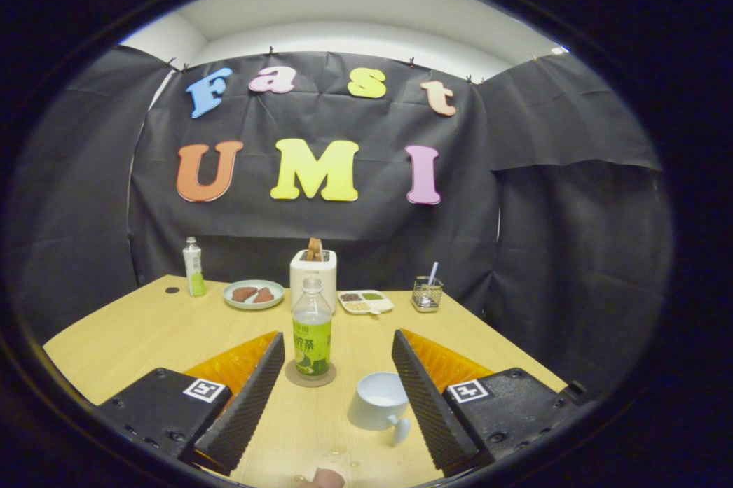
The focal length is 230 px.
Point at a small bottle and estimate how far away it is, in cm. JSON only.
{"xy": [312, 312], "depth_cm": 31.0}
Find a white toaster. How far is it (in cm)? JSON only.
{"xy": [303, 268], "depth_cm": 56.4}
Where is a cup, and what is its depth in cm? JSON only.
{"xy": [378, 407], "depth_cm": 19.0}
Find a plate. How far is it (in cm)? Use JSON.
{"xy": [259, 284], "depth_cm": 76.5}
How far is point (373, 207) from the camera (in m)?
0.880
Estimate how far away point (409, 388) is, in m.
0.095
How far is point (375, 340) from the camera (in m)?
0.476
